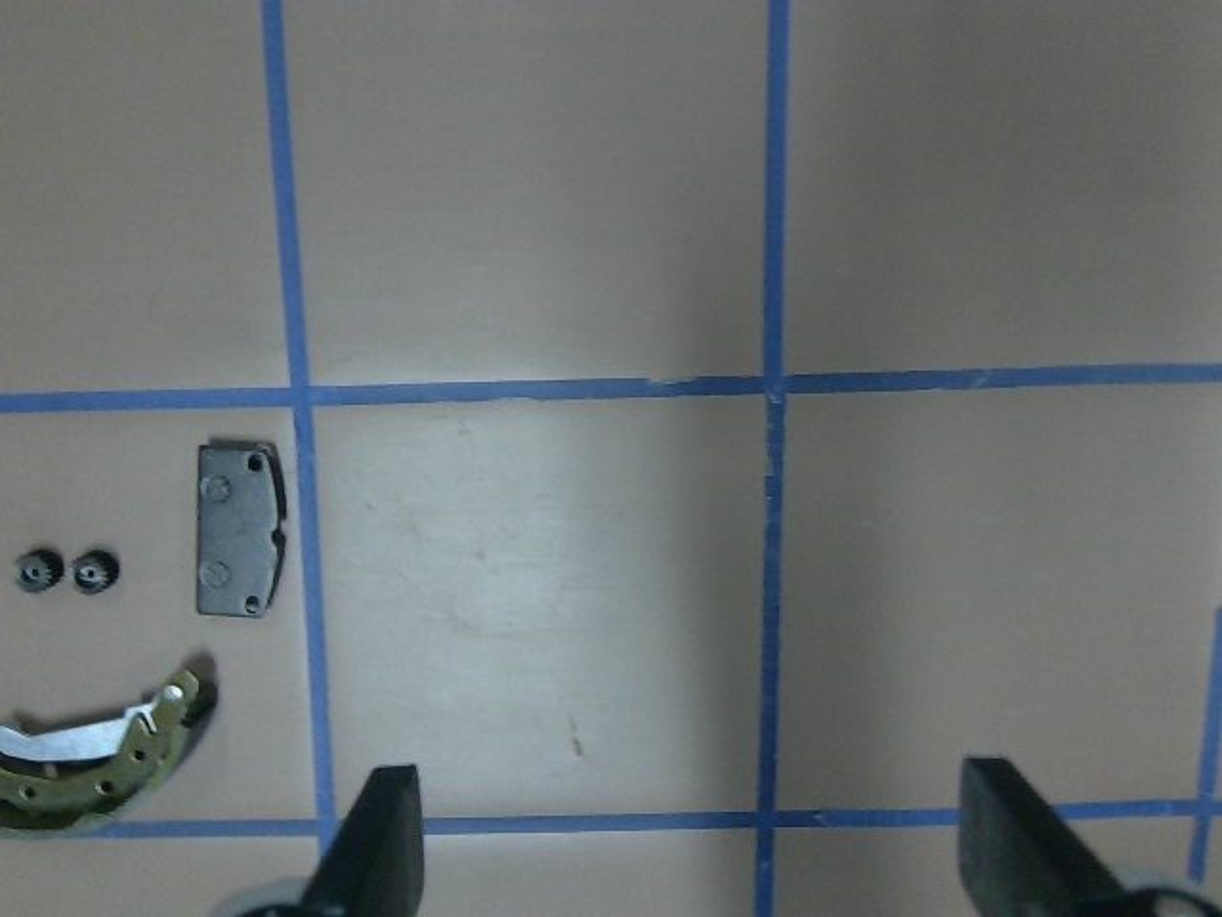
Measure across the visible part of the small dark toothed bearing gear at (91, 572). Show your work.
Real size ~ 2.5 cm
Edge pixels: (73, 582), (117, 560)
Size in pixels = sqrt((117 - 73)**2 + (582 - 560)**2) = 49 px
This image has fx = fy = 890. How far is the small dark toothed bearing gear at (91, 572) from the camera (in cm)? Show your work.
Depth = focal length * real size / size in pixels = 890 * 2.5 / 49 = 45.4 cm
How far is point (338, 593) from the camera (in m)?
0.47
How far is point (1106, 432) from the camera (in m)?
0.45
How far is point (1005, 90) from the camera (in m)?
0.42
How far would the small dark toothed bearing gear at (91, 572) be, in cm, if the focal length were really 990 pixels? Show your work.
Depth = focal length * real size / size in pixels = 990 * 2.5 / 49 = 50.5 cm
